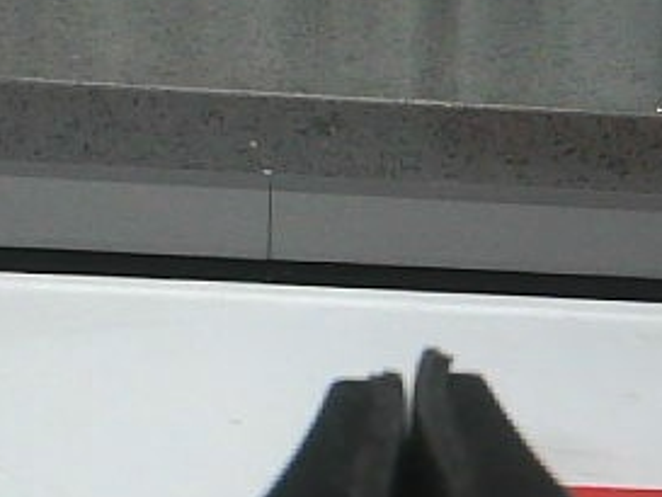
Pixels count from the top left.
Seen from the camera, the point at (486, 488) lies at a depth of 9.5 cm.
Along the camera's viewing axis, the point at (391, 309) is 56.0 cm out.
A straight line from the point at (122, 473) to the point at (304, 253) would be 17.5 cm long.
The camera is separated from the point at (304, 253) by 58.8 cm.
